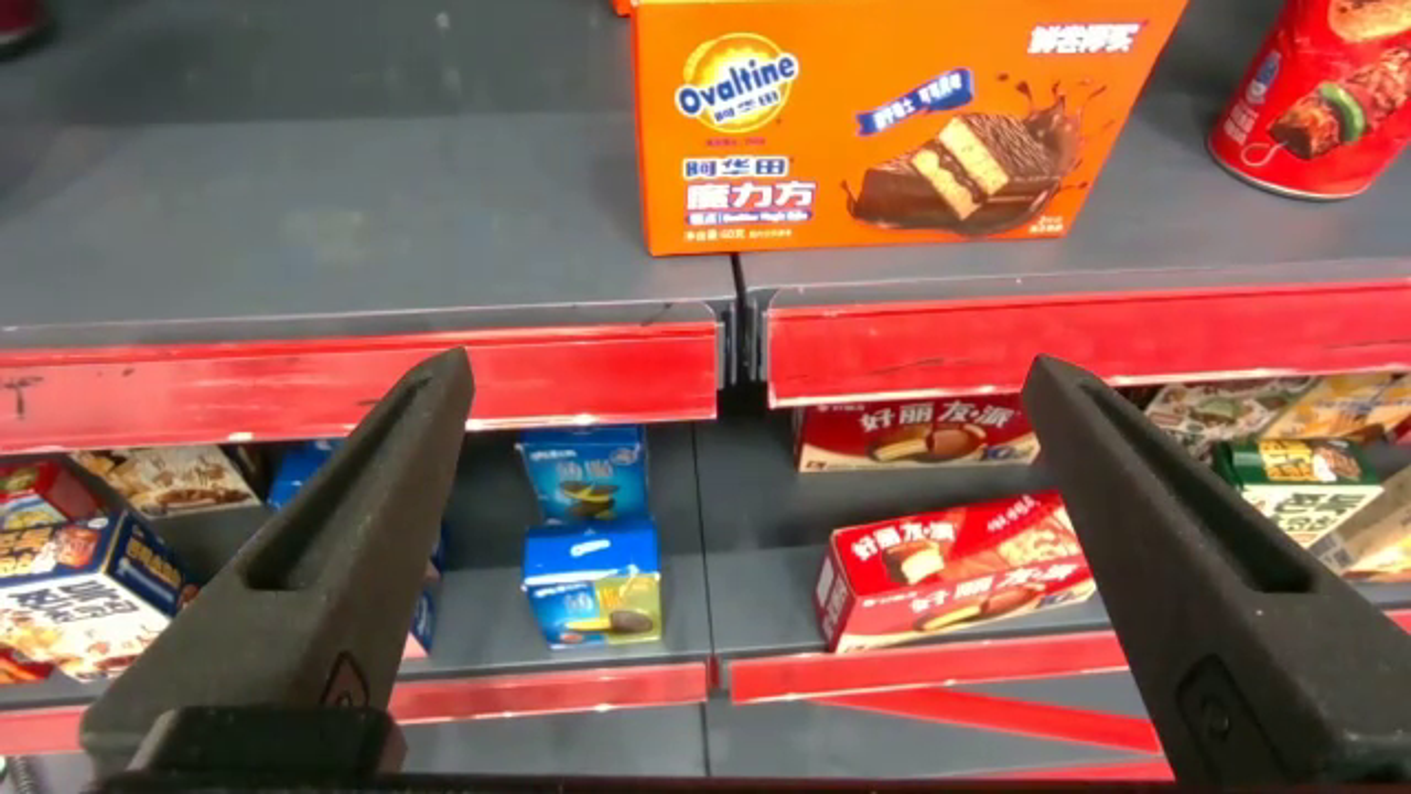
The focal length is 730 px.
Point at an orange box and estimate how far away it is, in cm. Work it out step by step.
Location: (885, 133)
Edges: (638, 127), (1121, 127)
Apparent size = 1121 - 638 = 483 px
Real size: about 17.5 cm
Depth = focal length * real size / apparent size = 730 * 17.5 / 483 = 26.4 cm
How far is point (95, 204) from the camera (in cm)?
30.9
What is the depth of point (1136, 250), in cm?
29.9
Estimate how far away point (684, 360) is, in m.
0.301
